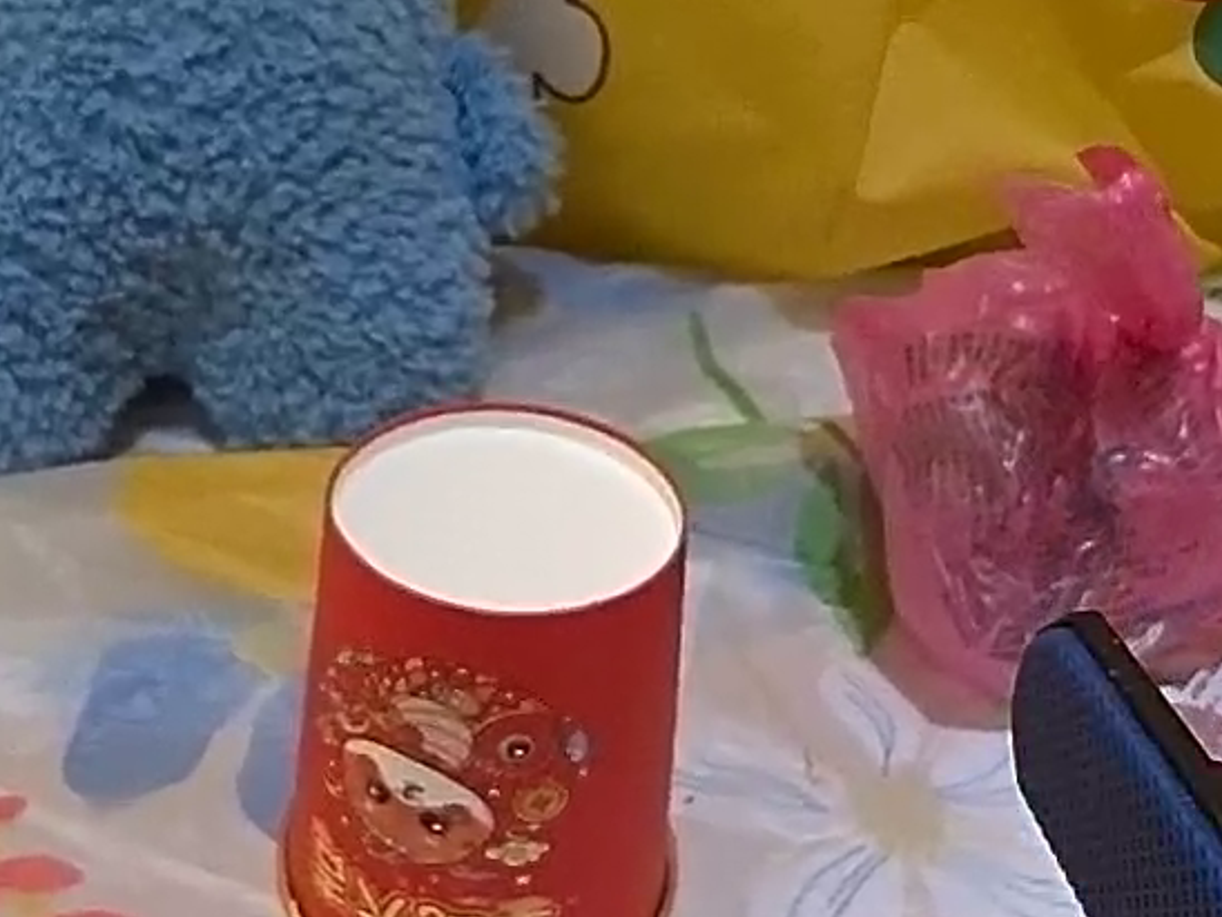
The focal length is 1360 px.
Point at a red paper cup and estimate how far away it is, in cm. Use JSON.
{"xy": [487, 735], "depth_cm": 17.8}
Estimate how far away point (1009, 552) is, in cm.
25.0
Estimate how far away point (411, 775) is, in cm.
18.4
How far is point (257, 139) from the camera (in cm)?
31.1
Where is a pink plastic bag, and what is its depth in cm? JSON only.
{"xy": [1058, 422], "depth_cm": 25.1}
